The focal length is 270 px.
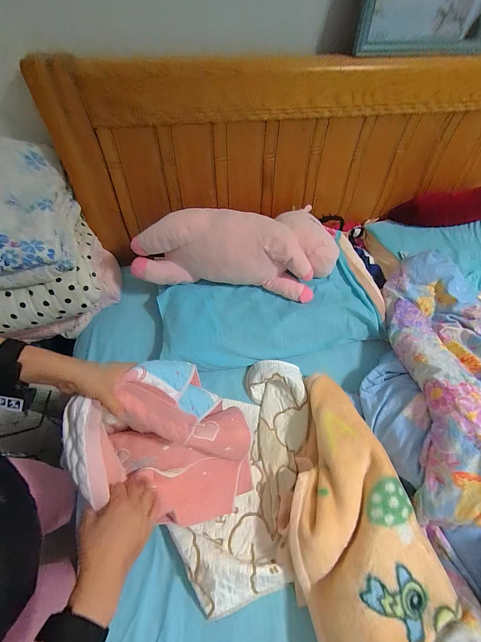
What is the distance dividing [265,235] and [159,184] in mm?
513

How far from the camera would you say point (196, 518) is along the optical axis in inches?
22.06

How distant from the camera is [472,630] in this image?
475 millimetres

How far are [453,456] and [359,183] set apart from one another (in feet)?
2.974

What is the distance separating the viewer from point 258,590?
0.554 meters

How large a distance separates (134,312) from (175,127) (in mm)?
562

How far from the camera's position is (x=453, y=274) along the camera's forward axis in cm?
81.8

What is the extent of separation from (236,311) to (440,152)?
92.7 centimetres

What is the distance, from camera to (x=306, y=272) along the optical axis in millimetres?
786

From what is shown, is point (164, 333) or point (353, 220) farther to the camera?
point (353, 220)

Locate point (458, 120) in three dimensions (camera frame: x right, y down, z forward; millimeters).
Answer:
(717, -658, 896)

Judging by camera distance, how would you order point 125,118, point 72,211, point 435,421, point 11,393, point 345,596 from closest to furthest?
point 11,393 → point 345,596 → point 435,421 → point 125,118 → point 72,211

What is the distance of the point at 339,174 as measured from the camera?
3.276ft

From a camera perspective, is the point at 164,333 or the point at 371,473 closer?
the point at 371,473

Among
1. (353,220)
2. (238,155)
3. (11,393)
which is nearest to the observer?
(11,393)

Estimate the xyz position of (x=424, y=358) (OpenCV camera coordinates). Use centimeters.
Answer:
(46.6, 9.5, 69.2)

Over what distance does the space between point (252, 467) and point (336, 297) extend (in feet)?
1.767

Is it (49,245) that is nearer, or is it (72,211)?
(49,245)

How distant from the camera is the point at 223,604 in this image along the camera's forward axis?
21.13 inches

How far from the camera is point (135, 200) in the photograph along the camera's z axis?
3.501 ft

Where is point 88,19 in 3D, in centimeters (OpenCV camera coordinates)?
(-29.0, -57.6, 52.3)

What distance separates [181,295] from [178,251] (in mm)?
140

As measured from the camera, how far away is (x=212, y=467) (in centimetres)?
62.1
